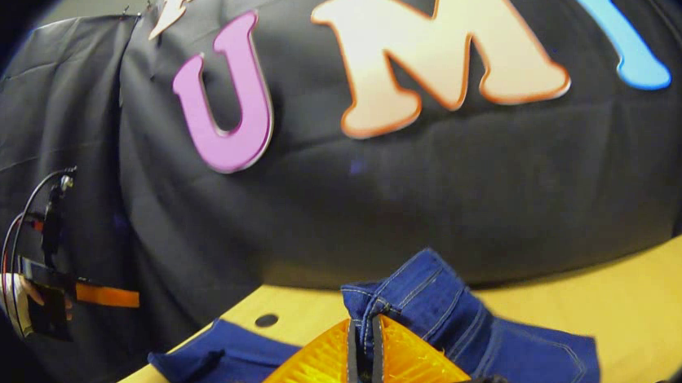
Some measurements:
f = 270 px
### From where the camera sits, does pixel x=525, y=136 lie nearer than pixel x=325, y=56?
Yes

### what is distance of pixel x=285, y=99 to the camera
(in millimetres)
Roughly 493 millimeters

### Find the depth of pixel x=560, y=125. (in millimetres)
Roughly 300 millimeters

